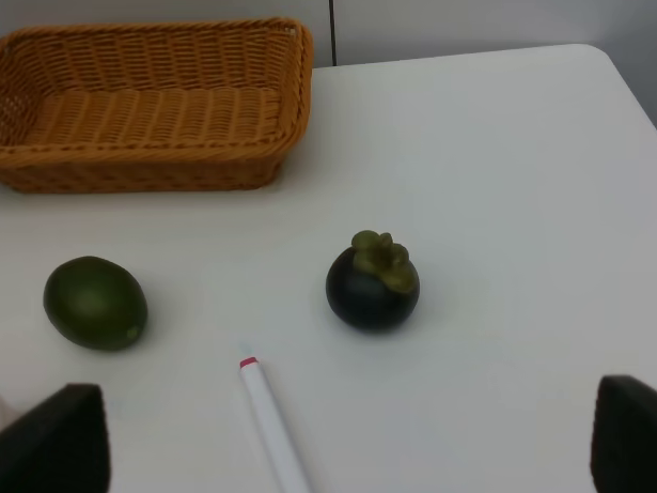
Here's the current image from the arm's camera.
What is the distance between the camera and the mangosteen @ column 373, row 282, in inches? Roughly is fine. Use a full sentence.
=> The camera is separated from the mangosteen @ column 373, row 282 by 16 inches.
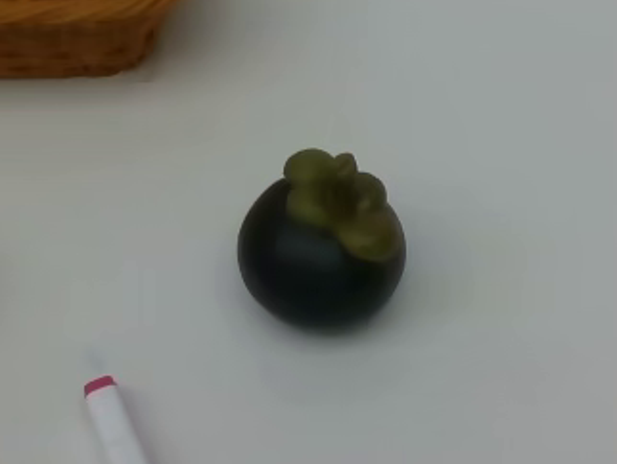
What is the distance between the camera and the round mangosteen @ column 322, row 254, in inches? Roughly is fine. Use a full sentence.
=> The camera is separated from the round mangosteen @ column 322, row 254 by 16 inches.
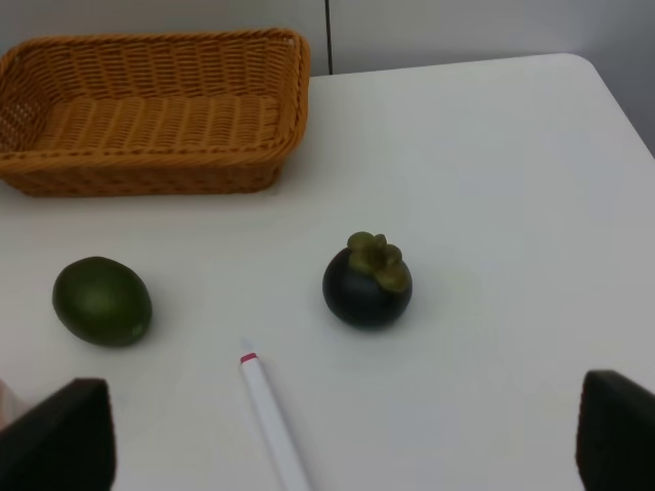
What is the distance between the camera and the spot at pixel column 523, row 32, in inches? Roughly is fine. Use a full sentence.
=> The camera is separated from the spot at pixel column 523, row 32 by 25 inches.
